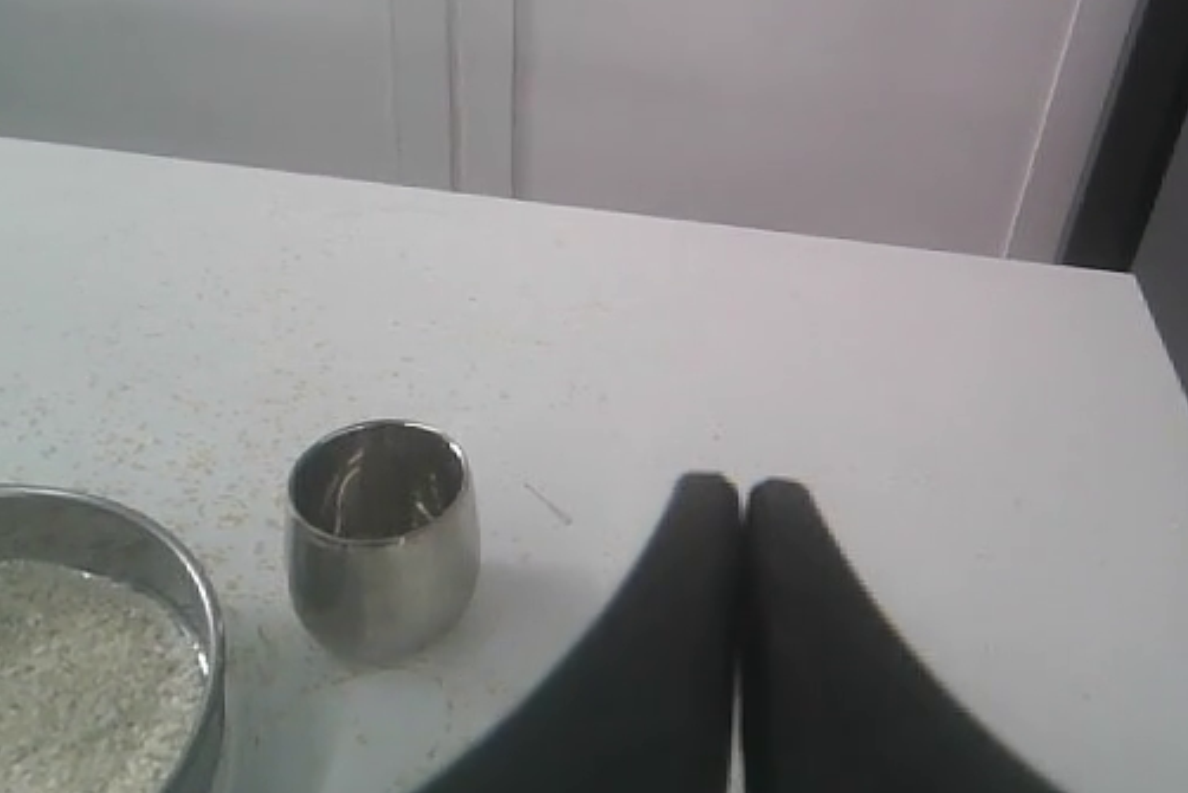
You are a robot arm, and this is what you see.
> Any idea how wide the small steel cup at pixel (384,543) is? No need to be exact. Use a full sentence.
The width across the small steel cup at pixel (384,543) works out to 71 millimetres.
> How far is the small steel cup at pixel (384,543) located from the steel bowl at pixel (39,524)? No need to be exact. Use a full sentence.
The Euclidean distance from the small steel cup at pixel (384,543) to the steel bowl at pixel (39,524) measures 159 millimetres.
